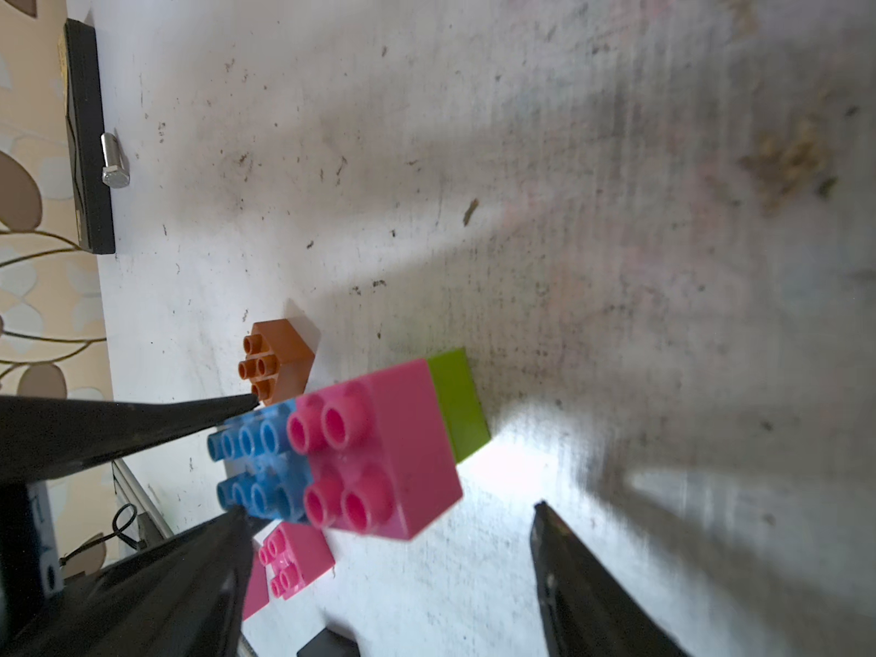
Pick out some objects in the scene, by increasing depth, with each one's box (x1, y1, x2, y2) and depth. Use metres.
orange toy block: [238, 319, 315, 406], 0.177 m
metal bolt: [101, 132, 130, 188], 0.369 m
black plastic part: [64, 19, 115, 254], 0.428 m

